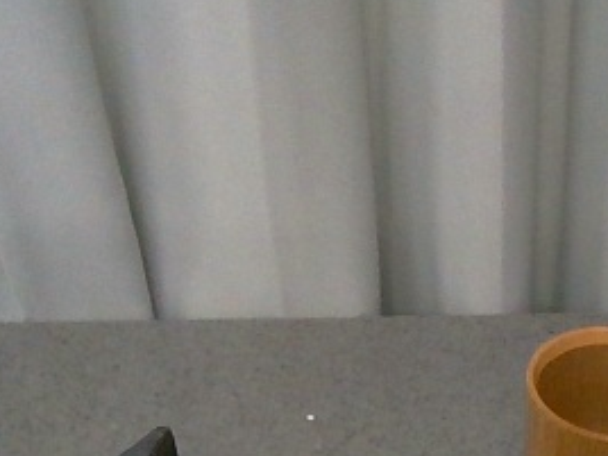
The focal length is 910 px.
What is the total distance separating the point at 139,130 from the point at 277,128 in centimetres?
11.0

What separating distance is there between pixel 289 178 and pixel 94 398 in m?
0.20

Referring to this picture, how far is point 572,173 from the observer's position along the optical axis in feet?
2.15

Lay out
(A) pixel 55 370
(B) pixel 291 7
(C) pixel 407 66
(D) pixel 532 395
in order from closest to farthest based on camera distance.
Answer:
(D) pixel 532 395 → (B) pixel 291 7 → (C) pixel 407 66 → (A) pixel 55 370

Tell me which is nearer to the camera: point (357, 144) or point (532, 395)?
point (532, 395)

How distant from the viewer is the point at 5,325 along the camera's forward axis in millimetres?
709

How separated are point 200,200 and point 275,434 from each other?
0.18 meters

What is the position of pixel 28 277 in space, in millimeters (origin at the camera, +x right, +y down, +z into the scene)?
(-194, 36, 688)

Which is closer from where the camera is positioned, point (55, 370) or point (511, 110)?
point (511, 110)

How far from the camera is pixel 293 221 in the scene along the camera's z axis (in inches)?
25.19

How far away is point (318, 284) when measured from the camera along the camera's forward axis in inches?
26.35

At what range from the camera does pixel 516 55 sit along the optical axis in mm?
575

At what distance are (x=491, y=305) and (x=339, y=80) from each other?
0.20 metres

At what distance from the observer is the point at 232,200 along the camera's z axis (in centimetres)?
64.7

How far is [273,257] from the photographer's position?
65.7cm

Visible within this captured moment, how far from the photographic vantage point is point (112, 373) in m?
0.65

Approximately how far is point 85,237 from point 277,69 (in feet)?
0.63

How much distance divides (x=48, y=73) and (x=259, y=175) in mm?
145

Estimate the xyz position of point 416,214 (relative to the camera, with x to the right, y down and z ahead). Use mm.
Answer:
(84, -10, 668)

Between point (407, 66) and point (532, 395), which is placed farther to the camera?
point (407, 66)

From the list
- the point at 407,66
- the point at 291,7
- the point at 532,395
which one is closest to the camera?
the point at 532,395

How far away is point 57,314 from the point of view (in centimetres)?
70.7

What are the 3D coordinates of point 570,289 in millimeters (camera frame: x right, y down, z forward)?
(211, 49, 694)
